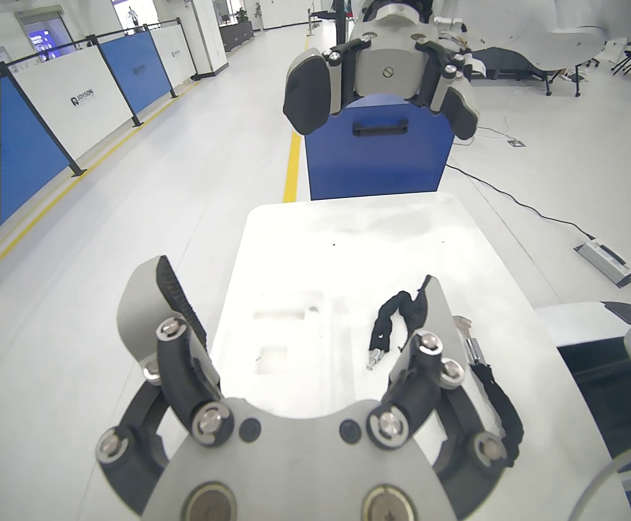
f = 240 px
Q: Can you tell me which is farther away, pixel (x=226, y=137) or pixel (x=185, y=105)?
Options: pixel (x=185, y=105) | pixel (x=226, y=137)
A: pixel (x=185, y=105)
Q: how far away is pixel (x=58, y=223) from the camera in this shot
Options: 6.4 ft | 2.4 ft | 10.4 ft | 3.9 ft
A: 6.4 ft
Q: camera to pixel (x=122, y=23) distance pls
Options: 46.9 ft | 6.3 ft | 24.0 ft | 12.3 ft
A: 12.3 ft
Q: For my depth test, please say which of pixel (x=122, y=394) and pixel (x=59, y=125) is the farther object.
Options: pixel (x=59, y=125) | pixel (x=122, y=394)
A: pixel (x=59, y=125)
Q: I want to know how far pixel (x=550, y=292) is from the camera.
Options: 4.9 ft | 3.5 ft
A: 3.5 ft
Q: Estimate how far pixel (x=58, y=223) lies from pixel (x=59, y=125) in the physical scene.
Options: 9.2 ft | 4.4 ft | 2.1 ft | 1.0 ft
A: 4.4 ft
